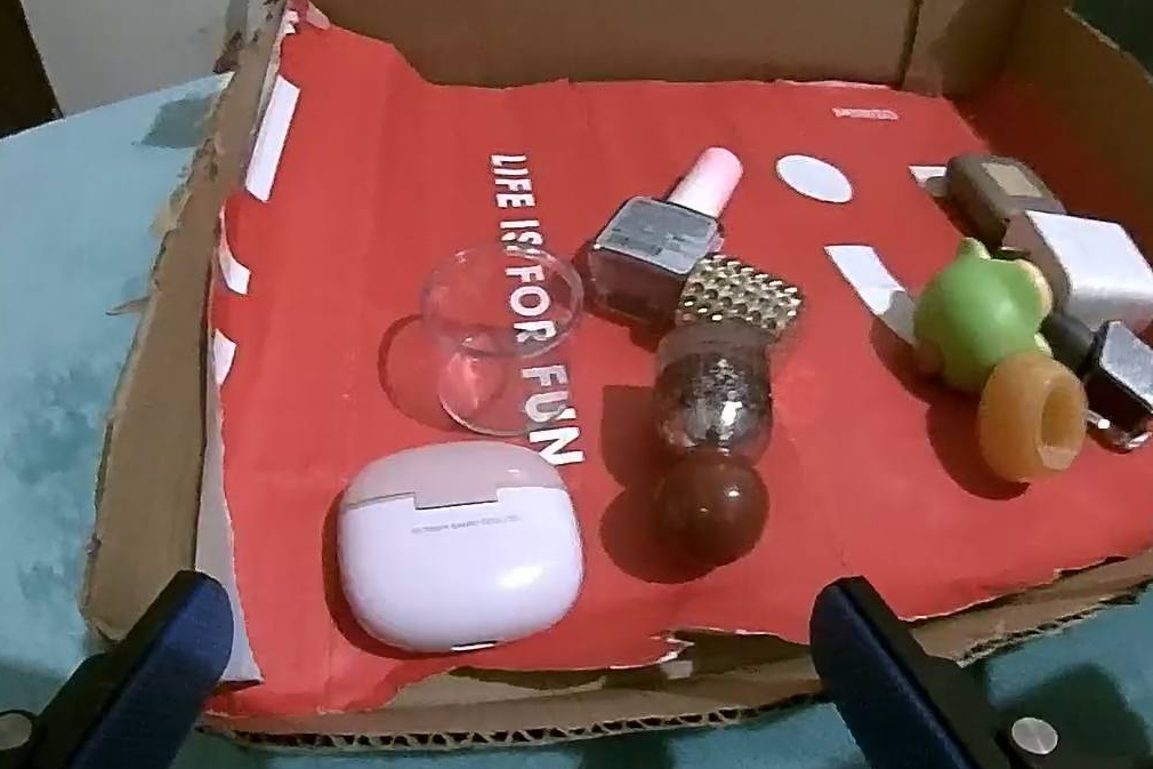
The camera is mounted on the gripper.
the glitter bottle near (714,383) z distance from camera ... 6.2 in
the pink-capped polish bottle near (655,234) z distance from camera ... 7.8 in
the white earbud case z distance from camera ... 5.4 in
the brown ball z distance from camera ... 5.6 in
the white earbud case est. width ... 2.0 in
